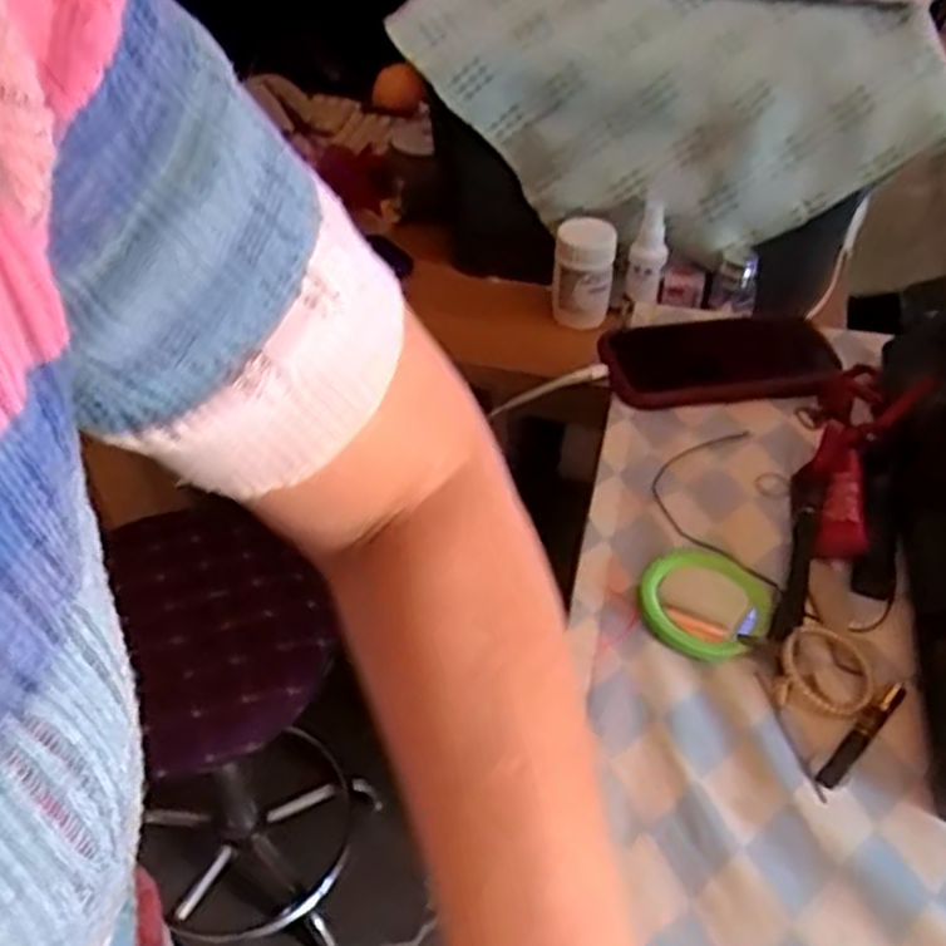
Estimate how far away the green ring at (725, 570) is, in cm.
50.2
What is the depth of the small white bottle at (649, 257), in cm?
87.6
